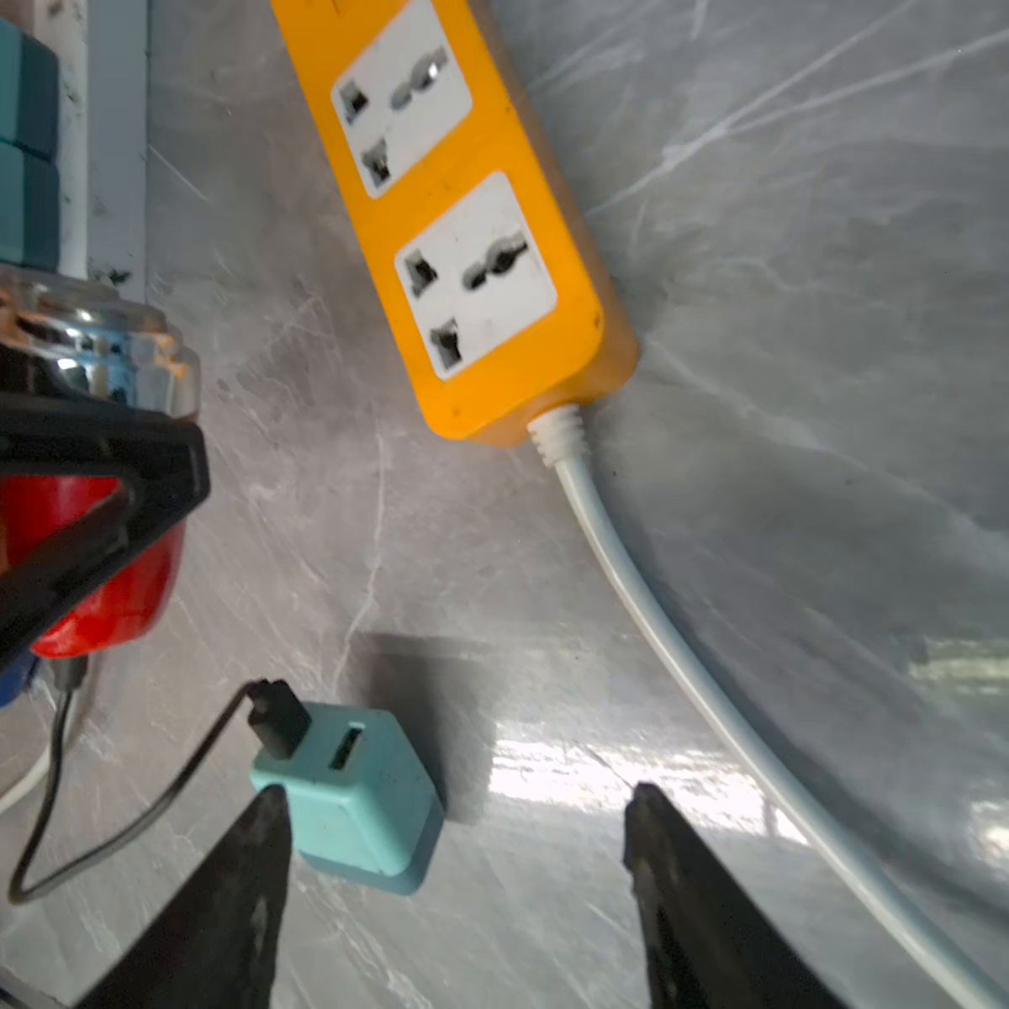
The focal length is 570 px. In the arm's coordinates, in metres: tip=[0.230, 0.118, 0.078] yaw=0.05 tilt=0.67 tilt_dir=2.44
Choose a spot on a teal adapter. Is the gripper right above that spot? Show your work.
Teal adapter: pixel (361, 803)
Going straight down, the gripper lands at: (588, 687)
Gap right in the image ≈ -0.050 m
Gap up in the image ≈ -0.027 m
Image right, in the arm's axes = (cos(yaw), sin(yaw)) = (cos(0.05), sin(0.05)) = (0.999, 0.050)
Image up, in the arm's axes = (-sin(yaw), cos(yaw)) = (-0.050, 0.999)
Move = gap right × image right + gap up × image up = -0.050 × (0.999, 0.050) + (-0.027) × (-0.050, 0.999) = (-0.049, -0.029) m
New position = tip + move = (0.230, 0.118) + (-0.049, -0.029) = (0.181, 0.089) m
Length of the move = √((-0.049)² + (-0.029)²) = 0.057 m
Lined up (within 0.02 m)? 0.057 ≥ 0.02, so no
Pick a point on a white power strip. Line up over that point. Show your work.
White power strip: pixel (108, 131)
Going straight down, the gripper lands at: (588, 687)
Gap right in the image ≈ -0.193 m
Gap up in the image ≈ 0.183 m
Image right, in the arm's axes = (cos(yaw), sin(yaw)) = (cos(0.05), sin(0.05)) = (0.999, 0.050)
Image up, in the arm's axes = (-sin(yaw), cos(yaw)) = (-0.050, 0.999)
Move = gap right × image right + gap up × image up = -0.193 × (0.999, 0.050) + 0.183 × (-0.050, 0.999) = (-0.202, 0.173) m
New position = tip + move = (0.230, 0.118) + (-0.202, 0.173) = (0.028, 0.291) m
Length of the move = √((-0.202)² + 0.173²) = 0.266 m
Already lined up (within 0.02 m)? 0.266 ≥ 0.02, so no
